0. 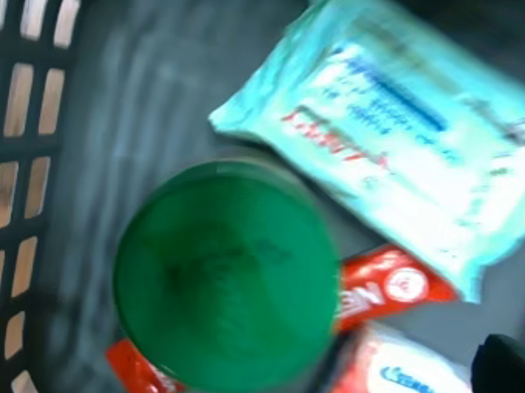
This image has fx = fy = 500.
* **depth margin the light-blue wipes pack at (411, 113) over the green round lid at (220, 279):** 2 inches
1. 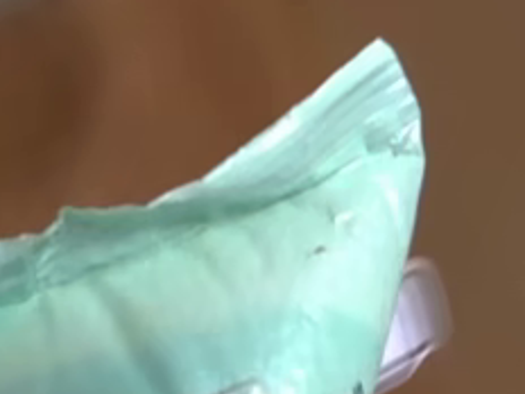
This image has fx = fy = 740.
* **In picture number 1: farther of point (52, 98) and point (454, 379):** point (454, 379)
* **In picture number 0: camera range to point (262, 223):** 5 inches
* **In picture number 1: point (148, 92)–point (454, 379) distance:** 16 inches
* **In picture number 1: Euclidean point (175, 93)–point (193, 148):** 2 inches
